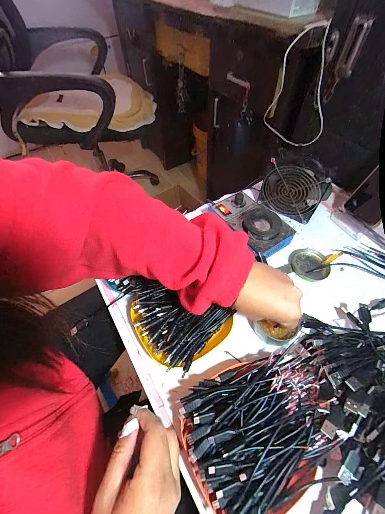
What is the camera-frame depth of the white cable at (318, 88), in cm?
51.6
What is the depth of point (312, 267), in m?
0.431
